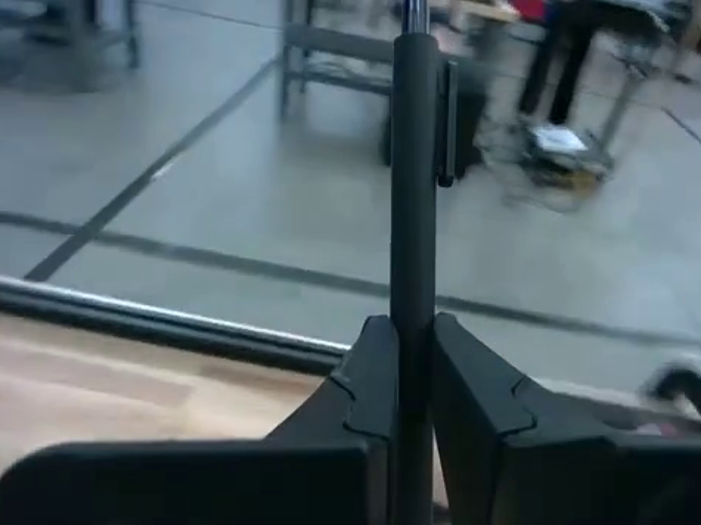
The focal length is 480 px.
Pick the nearer of the spot at pixel (x=67, y=47) and the black pen @ (x=415, y=176). Answer in a sentence. Answer: Looking at the spot at pixel (x=67, y=47) and the black pen @ (x=415, y=176), what sits nearer the lens is the black pen @ (x=415, y=176).
Pick the nearer of the spot at pixel (x=602, y=282) and the spot at pixel (x=489, y=418). Answer in a sentence. Answer: Looking at the spot at pixel (x=602, y=282) and the spot at pixel (x=489, y=418), what sits nearer the lens is the spot at pixel (x=489, y=418).
Pick the nearer of the spot at pixel (x=688, y=98) and the spot at pixel (x=365, y=189). Answer in a sentence. Answer: Looking at the spot at pixel (x=688, y=98) and the spot at pixel (x=365, y=189), what sits nearer the lens is the spot at pixel (x=365, y=189).
Pick the nearer of the spot at pixel (x=353, y=148) and the spot at pixel (x=67, y=183). Answer in a sentence. Answer: Looking at the spot at pixel (x=353, y=148) and the spot at pixel (x=67, y=183), what sits nearer the lens is the spot at pixel (x=67, y=183).
Kindly provide the distance between the spot at pixel (x=688, y=98) and the black pen @ (x=415, y=176). Answer in a sentence. Answer: The black pen @ (x=415, y=176) lies at a distance from the spot at pixel (x=688, y=98) of about 18.0 feet.
Any idea how far the spot at pixel (x=365, y=189) is from the spot at pixel (x=489, y=418)? Answer in a sentence. Answer: Measured point to point, the spot at pixel (x=365, y=189) and the spot at pixel (x=489, y=418) are 7.7 feet apart.
